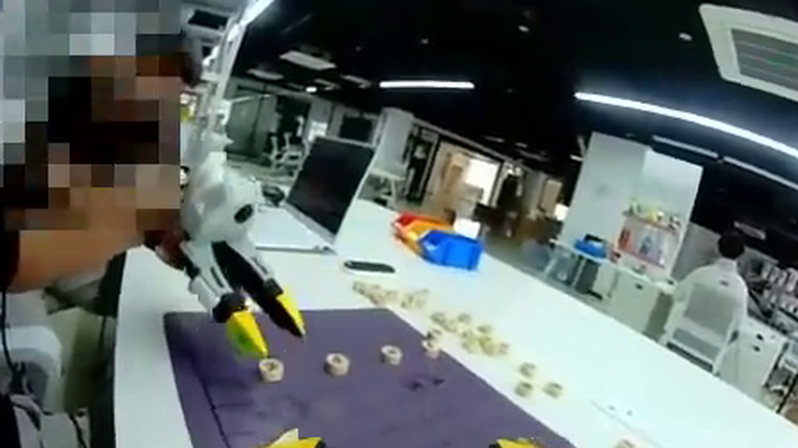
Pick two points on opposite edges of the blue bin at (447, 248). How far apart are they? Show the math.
Actual span ≈ 17.6 cm
Edge pixels: (419, 242), (478, 256)
Span in the image = √((478 − 419)² + (256 − 242)²) = 61 px
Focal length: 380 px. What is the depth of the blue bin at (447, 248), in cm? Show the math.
Depth = focal length × actual span ÷ span in the image = 380 × 17.6 ÷ 61 = 109.6 cm
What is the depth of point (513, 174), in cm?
519.1
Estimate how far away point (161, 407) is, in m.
0.260
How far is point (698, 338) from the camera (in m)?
2.028
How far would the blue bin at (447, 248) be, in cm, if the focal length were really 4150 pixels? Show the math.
Depth = focal length × actual span ÷ span in the image = 4150 × 17.6 ÷ 61 = 1197.4 cm
